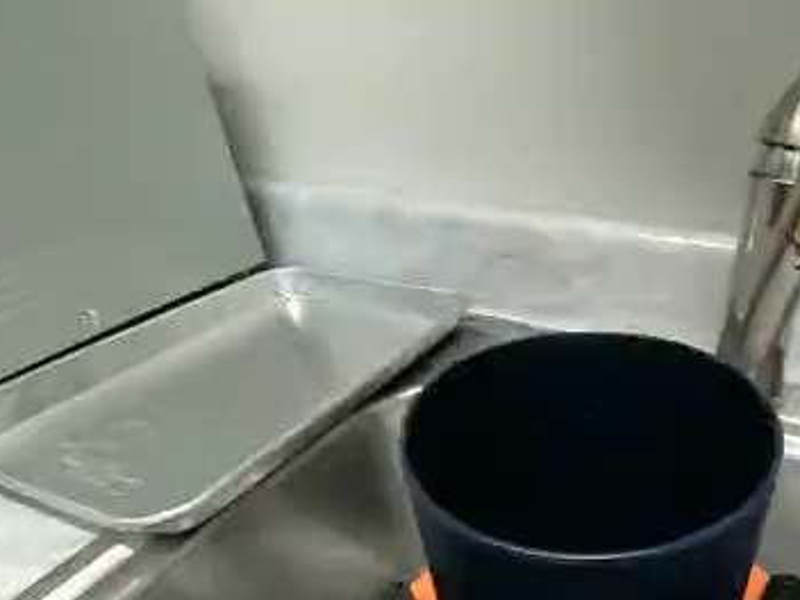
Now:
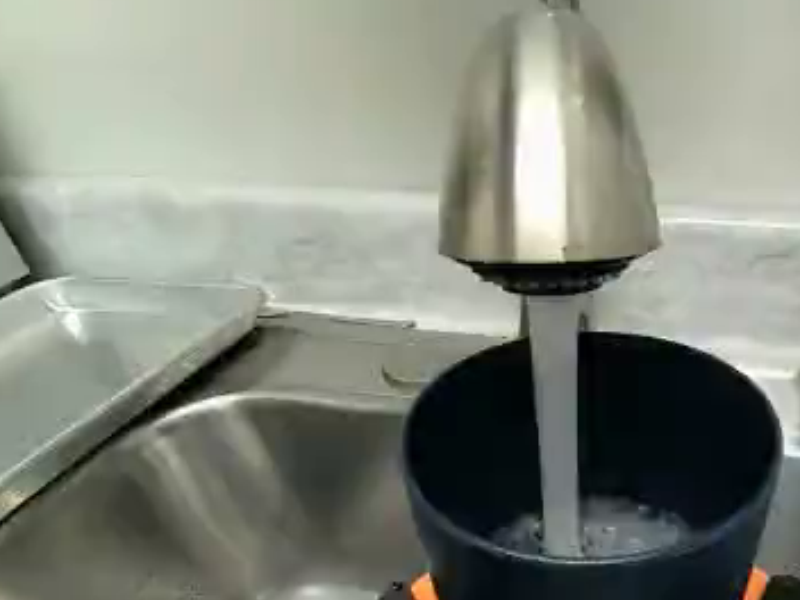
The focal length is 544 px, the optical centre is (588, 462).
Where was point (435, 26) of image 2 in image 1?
[666, 77]
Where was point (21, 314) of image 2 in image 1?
[254, 297]
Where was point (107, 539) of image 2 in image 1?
[338, 496]
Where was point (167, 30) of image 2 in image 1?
[424, 65]
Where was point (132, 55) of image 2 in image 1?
[389, 84]
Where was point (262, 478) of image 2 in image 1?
hidden
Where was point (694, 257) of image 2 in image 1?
out of view
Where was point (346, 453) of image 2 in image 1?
hidden
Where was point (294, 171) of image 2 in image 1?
[507, 194]
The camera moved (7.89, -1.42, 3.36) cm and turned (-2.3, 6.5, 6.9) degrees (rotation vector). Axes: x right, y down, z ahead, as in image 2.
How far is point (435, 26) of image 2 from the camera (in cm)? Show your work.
Match in image 1: (666, 77)
Lens distortion: too large to triangulate
Depth ~ 35.4 cm
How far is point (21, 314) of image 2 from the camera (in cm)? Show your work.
Match in image 1: (254, 297)
Lens distortion: too large to triangulate
Depth ~ 44.6 cm
